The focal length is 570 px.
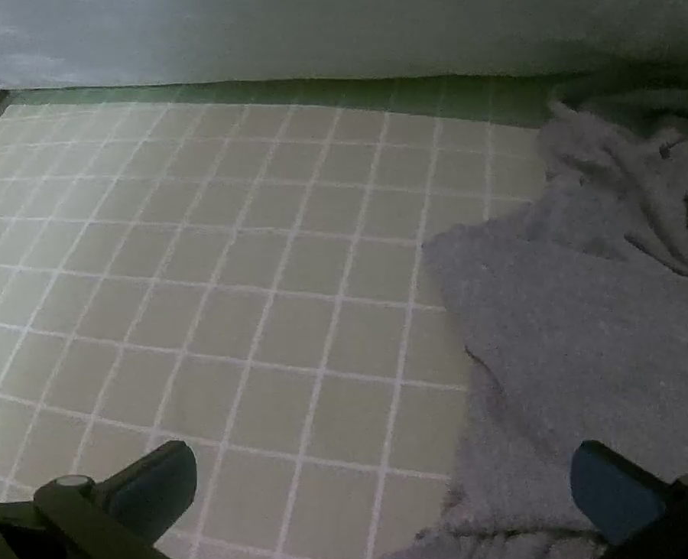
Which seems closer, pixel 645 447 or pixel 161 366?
pixel 645 447

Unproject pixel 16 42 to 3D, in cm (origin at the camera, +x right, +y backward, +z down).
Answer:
(-29.9, -42.4, -21.4)

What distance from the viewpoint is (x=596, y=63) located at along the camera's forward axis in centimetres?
36.3

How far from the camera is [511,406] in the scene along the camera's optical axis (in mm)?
247

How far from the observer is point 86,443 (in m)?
0.263

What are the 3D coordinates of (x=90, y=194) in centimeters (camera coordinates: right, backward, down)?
(-18.7, -39.0, -6.3)

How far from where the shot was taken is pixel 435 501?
0.762ft

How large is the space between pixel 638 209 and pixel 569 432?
16.8 cm

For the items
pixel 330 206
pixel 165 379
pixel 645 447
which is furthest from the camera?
pixel 330 206

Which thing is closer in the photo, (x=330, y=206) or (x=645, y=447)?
(x=645, y=447)

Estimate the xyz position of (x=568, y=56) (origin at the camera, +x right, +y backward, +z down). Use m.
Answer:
(0.154, -0.360, -0.159)

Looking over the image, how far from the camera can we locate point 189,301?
1.039 feet

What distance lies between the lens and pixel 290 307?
12.11 inches

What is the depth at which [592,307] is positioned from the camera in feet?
0.892

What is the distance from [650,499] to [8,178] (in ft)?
1.605

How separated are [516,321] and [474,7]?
205 millimetres

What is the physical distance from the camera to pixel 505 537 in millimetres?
212

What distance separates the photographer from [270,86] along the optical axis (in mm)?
456

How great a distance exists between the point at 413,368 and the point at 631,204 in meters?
0.179

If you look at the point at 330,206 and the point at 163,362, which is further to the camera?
the point at 330,206

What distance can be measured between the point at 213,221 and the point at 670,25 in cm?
32.5

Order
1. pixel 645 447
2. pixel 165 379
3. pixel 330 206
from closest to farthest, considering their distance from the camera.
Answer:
pixel 645 447, pixel 165 379, pixel 330 206

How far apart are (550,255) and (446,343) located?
75 millimetres
